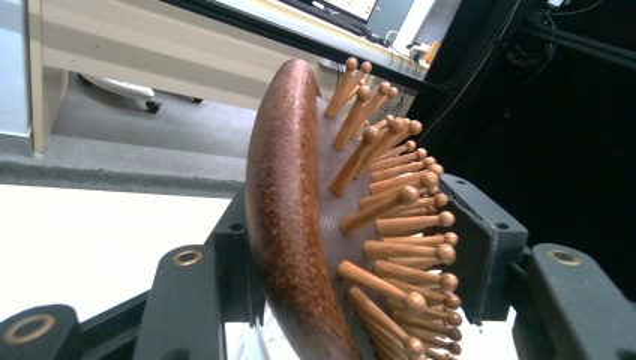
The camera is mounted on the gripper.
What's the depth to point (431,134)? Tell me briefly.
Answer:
Approximately 1.320 m.
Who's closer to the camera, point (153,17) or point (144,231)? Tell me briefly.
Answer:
Closer: point (144,231)
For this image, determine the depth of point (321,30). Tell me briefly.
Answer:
1.192 m, roughly.
